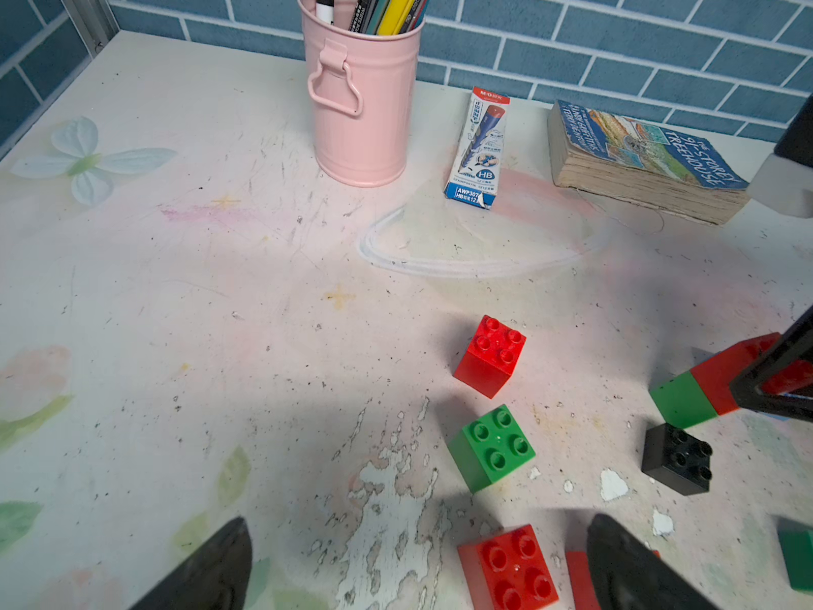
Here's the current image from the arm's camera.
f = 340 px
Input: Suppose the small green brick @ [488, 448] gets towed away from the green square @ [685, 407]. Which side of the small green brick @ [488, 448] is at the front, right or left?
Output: left
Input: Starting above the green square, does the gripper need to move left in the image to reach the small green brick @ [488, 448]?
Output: yes
